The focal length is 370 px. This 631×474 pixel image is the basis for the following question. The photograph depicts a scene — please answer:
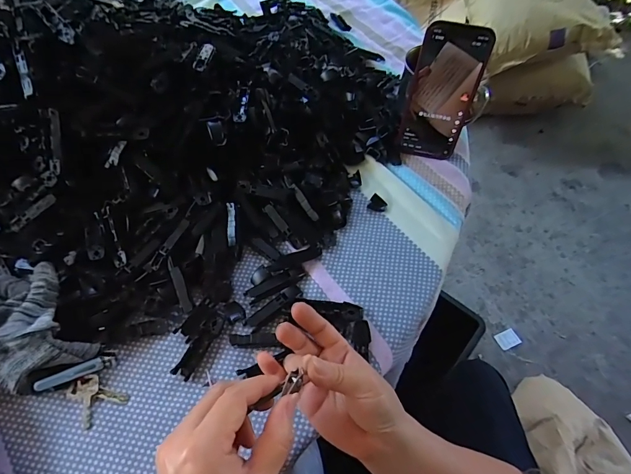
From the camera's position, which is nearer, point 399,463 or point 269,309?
point 399,463

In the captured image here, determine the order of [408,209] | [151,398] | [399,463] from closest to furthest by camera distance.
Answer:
[399,463], [151,398], [408,209]

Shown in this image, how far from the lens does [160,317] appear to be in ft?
1.234

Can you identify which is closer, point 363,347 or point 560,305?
point 363,347

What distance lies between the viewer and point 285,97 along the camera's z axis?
477mm

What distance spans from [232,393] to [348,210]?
0.917 feet

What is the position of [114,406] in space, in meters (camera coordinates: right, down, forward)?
(-0.182, 0.153, 0.337)

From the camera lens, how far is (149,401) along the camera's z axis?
34.2 cm

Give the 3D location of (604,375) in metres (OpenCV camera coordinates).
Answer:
(0.909, 0.435, 1.170)

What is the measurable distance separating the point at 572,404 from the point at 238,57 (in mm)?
1101

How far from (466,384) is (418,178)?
400mm

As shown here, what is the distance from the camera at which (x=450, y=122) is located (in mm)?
485

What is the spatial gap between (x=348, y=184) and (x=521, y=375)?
103.5 centimetres

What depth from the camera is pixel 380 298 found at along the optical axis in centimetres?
40.1

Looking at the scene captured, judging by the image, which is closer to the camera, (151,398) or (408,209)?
(151,398)

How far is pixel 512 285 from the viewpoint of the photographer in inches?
53.33

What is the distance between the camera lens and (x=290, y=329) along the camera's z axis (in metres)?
0.290

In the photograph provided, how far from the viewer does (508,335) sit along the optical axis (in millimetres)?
1230

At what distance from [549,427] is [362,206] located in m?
0.796

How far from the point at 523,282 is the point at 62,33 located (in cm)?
145.1

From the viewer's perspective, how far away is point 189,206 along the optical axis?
0.417 m

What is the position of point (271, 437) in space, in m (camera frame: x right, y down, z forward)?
(-0.027, 0.123, 0.228)

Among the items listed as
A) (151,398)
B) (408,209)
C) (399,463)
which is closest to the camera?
(399,463)
